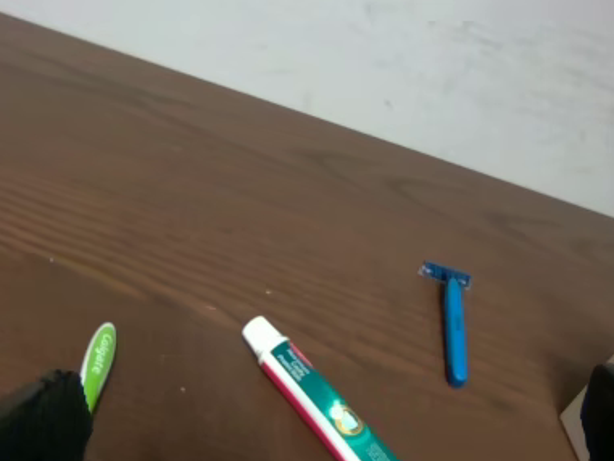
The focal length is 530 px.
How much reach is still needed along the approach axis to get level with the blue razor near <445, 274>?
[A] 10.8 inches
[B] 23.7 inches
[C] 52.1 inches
A
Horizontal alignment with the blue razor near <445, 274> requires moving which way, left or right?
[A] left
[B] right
B
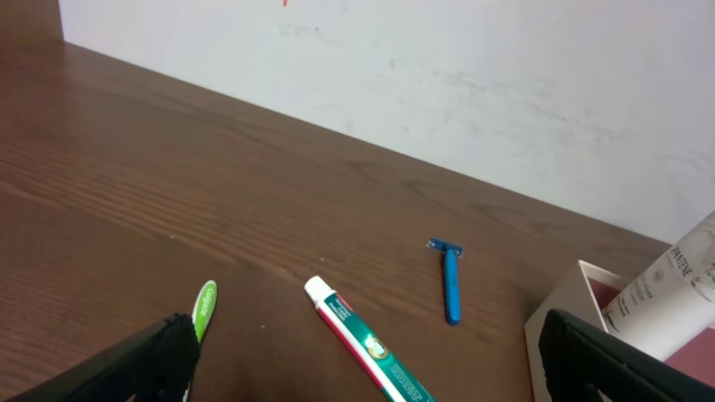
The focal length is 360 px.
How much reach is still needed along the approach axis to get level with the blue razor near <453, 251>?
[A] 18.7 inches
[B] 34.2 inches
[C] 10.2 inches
C
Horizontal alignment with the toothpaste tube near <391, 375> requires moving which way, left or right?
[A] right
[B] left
A
